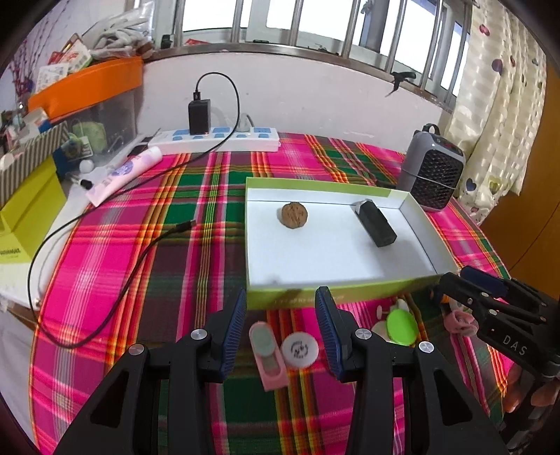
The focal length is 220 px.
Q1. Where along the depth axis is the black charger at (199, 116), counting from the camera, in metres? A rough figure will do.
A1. 0.33 m

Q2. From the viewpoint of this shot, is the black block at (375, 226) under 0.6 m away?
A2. yes

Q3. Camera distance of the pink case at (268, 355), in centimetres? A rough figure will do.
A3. 13 cm

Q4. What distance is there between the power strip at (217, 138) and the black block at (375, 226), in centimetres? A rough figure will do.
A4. 30 cm

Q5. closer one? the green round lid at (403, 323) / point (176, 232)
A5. the green round lid at (403, 323)

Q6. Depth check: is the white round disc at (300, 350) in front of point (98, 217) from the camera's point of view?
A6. yes

